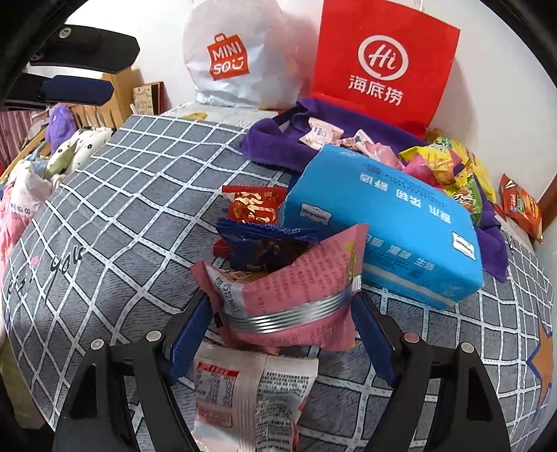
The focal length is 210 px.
| farther from camera (pixel (401, 227) vs the white packet near (254, 400)) | Pixel (401, 227) |
| the dark blue packet near (261, 243) range from camera | 4.4 inches |
| pixel (277, 190) range from camera | 7.1 inches |
| extra camera distance the red packet near (254, 205) compared to the blue tissue pack near (383, 223) | 1.6 inches |
| pixel (131, 169) farther than the pink packet near (289, 296) by | 5.0 inches |
| pixel (122, 169) camera range | 8.6 inches |
| estimated depth of pixel (168, 328) | 2.9 inches |
